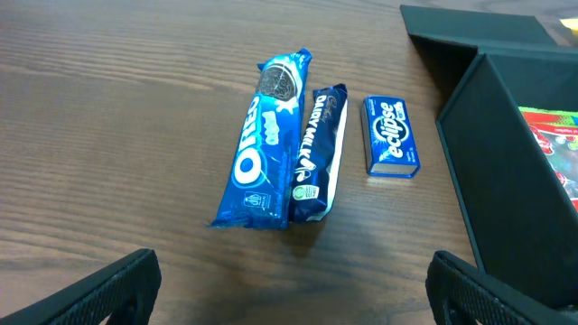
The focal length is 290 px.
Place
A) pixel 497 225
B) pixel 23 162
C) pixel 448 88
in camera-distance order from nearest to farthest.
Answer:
pixel 497 225 → pixel 23 162 → pixel 448 88

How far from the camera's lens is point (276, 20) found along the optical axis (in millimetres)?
391

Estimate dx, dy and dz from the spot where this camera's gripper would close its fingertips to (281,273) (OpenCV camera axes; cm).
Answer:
(-0.6, 4.1, 10.4)

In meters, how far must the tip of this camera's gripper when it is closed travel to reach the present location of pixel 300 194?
0.114

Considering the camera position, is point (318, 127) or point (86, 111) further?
point (86, 111)

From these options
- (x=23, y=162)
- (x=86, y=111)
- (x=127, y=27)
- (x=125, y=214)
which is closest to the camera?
(x=125, y=214)

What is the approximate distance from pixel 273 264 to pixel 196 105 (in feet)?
0.572

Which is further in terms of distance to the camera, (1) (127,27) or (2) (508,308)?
(1) (127,27)

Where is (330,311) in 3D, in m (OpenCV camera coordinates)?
(0.025, 0.095, 0.186)

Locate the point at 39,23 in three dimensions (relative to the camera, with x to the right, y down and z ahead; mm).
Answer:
(-315, -175, 363)

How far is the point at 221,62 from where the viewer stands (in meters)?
0.331

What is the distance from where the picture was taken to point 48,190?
0.227 m

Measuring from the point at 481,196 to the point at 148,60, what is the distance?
351 millimetres

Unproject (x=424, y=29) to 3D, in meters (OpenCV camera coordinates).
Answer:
(0.181, -0.181, 0.394)

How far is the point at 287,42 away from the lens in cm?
36.0

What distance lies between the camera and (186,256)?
0.202 metres

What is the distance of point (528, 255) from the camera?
168 mm

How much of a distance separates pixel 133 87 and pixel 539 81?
1.234ft

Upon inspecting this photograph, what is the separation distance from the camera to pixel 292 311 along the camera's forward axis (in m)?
0.185

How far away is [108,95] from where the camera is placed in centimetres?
29.3

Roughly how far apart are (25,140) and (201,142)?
154mm

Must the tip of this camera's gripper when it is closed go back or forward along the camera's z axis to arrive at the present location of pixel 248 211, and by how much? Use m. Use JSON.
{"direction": "forward", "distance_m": 0.092}

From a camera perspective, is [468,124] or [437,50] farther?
[437,50]

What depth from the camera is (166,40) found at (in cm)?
35.4

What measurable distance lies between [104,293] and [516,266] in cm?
21.3

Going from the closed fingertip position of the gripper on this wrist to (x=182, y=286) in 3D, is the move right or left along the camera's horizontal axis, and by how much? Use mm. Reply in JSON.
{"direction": "left", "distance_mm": 70}

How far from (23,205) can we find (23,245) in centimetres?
3.5
